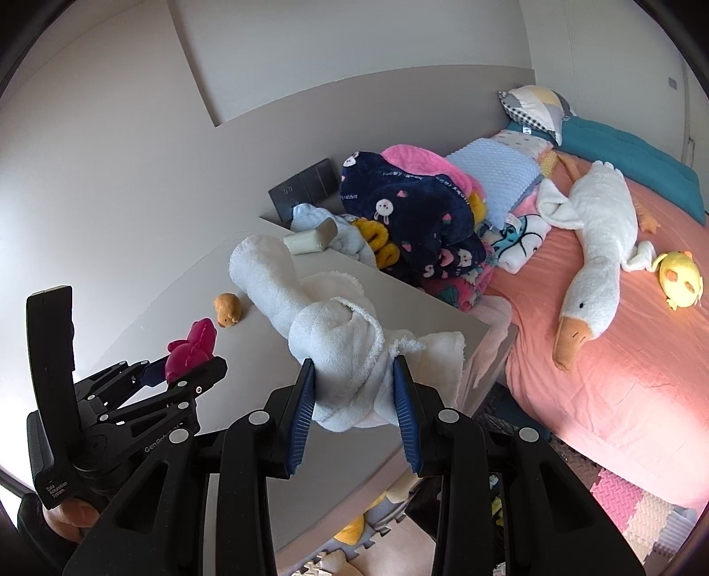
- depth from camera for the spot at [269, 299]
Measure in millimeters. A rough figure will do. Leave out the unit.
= 143
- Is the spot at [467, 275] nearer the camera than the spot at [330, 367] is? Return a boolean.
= false
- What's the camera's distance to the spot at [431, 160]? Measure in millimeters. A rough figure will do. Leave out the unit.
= 534
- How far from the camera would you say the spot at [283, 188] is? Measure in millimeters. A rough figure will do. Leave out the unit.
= 547
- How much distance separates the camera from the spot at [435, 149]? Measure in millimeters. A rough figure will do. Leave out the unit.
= 851
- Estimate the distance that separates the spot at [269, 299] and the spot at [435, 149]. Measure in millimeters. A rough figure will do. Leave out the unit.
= 951
